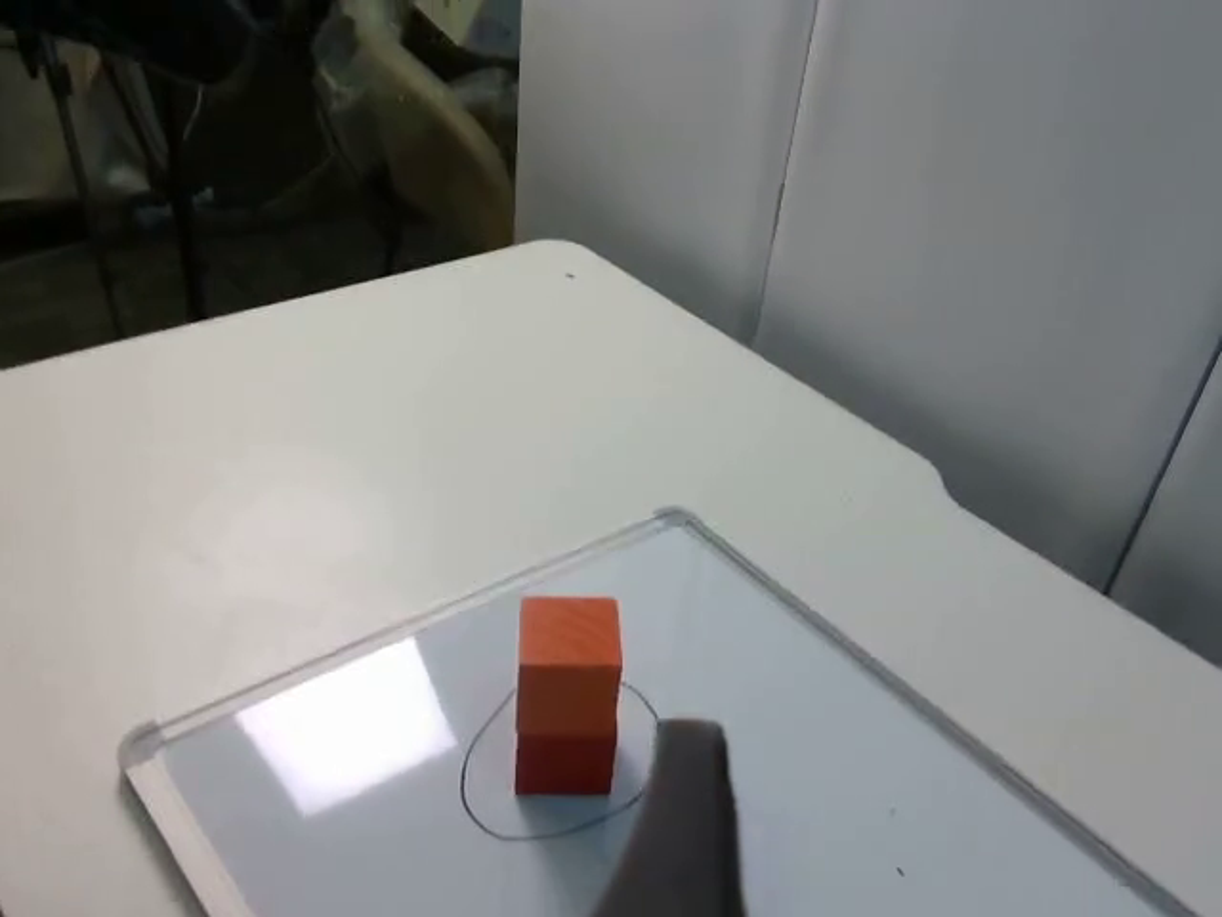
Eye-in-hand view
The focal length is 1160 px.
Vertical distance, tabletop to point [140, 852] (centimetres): 0
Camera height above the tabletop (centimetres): 49
